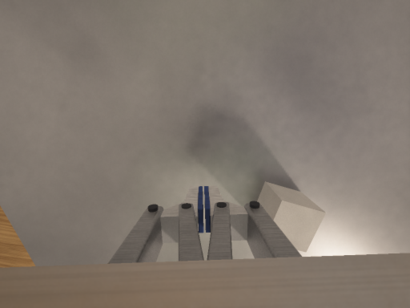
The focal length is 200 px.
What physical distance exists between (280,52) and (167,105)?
0.299 feet

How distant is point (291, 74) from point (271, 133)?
0.151 feet

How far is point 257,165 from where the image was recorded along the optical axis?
16.2 cm

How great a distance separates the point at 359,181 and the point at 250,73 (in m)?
0.133

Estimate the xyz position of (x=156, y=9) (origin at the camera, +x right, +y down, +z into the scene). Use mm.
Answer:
(-33, -97, 132)

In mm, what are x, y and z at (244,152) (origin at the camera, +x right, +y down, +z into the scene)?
(32, -2, 159)

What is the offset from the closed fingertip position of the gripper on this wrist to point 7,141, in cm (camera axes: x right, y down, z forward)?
(-15.1, -3.5, 2.9)

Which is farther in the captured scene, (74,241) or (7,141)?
(74,241)

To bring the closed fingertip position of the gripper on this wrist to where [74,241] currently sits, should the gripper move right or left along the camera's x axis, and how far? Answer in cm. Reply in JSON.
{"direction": "left", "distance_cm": 11.5}

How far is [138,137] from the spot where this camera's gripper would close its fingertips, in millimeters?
72

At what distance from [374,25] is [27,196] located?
0.975 feet

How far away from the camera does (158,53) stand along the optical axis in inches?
5.46

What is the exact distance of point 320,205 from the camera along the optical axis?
0.571ft

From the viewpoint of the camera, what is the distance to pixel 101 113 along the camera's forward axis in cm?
14.7

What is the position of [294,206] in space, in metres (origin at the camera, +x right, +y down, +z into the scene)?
(0.062, 0.036, 0.135)

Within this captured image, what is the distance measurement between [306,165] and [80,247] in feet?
0.691

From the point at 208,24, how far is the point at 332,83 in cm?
10.2

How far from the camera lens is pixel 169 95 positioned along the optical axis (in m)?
0.146

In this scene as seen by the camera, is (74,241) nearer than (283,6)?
No

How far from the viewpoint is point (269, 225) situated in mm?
74

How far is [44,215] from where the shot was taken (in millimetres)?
165

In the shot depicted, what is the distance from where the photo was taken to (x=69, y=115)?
14.7cm

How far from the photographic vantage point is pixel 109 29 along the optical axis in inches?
5.27

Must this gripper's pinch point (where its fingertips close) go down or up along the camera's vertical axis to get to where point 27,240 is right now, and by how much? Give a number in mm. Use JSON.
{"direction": "down", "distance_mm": 50}
